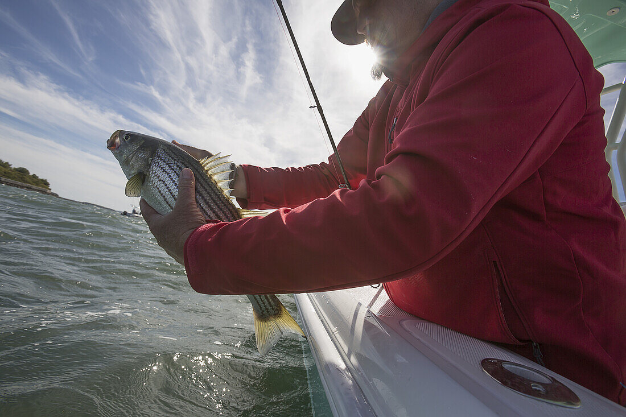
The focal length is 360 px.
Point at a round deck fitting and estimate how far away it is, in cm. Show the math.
Pixel: (530, 383)
Edge pixels: (481, 361), (579, 403)
Size in pixels = √((579 − 481)² + (403 − 361)²) = 107 px
Actual size ≈ 17.0 cm
Distance = focal length × actual size ÷ size in pixels = 360 × 17.0 ÷ 107 = 57.2 cm
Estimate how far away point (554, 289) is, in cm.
66.2
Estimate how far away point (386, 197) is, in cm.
55.5
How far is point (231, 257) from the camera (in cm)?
62.6
